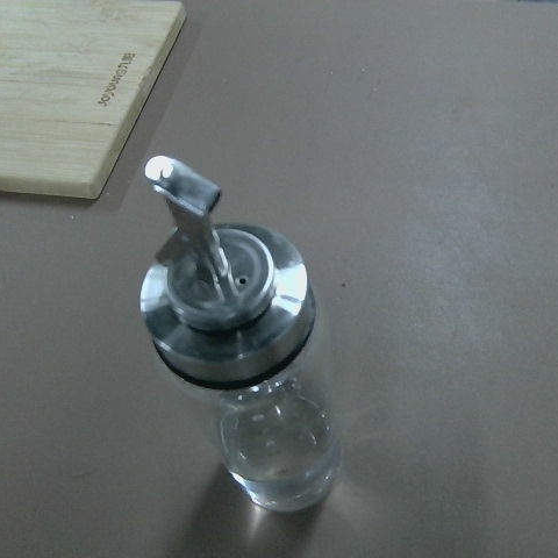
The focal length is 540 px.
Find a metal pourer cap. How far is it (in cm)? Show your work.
Pixel: (227, 301)
Edge pixels: (149, 270), (305, 275)
Size in the image = sqrt((305 - 149)**2 + (275 - 270)**2) = 156 px
Physical size ~ 4.7 cm
Depth = focal length * physical size / size in the image = 540 * 4.7 / 156 = 16.3 cm
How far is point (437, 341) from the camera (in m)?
0.33
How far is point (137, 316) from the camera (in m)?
0.35
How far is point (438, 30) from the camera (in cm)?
49.7
